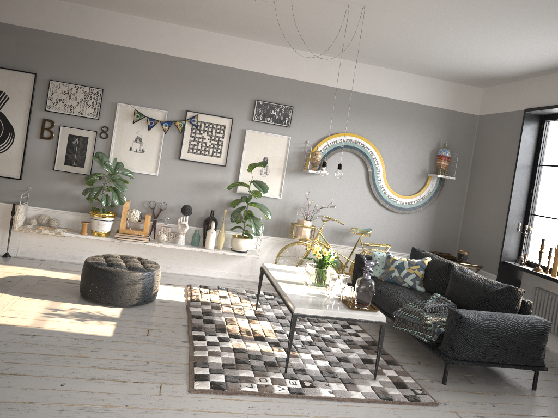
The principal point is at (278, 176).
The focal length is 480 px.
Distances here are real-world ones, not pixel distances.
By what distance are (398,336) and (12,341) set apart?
3.40m

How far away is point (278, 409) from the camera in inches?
118

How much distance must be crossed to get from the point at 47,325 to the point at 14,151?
2599 millimetres

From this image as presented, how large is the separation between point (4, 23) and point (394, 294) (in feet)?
17.1

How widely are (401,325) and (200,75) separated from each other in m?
3.66

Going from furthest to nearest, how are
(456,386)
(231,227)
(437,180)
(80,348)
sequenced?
(437,180) > (231,227) > (456,386) > (80,348)

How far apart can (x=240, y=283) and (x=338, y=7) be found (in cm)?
340

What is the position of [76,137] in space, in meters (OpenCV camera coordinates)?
(-2.37, -0.45, 5.64)

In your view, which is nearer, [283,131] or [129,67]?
[129,67]

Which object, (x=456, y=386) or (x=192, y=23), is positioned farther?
(x=192, y=23)

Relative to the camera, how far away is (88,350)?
3399mm

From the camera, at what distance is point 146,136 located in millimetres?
5793

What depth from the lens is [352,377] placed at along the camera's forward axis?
360cm

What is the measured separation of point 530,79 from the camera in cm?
576

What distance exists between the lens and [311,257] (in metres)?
6.30

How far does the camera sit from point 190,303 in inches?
188

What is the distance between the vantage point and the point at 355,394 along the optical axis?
3.32 meters

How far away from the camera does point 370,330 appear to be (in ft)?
16.0

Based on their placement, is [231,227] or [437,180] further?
[437,180]

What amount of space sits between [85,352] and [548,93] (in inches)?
209

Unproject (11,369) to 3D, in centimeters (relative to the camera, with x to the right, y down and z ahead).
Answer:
(-165, 119, 297)

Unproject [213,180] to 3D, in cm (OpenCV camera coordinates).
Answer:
(-82, 5, 600)

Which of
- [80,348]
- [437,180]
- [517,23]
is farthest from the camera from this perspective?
[437,180]
